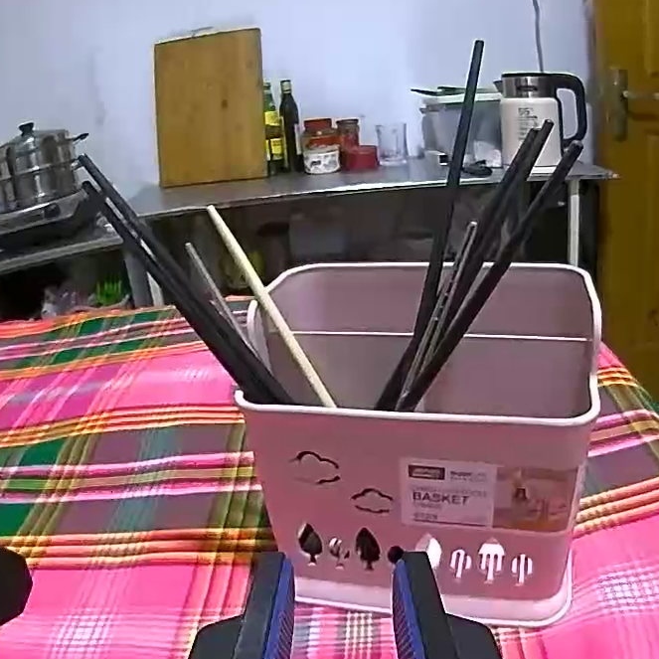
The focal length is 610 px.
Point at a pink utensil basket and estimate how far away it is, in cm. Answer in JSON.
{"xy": [477, 475], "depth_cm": 23.3}
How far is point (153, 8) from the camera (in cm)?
139.2
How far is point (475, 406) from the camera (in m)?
0.264
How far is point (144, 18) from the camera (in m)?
1.404
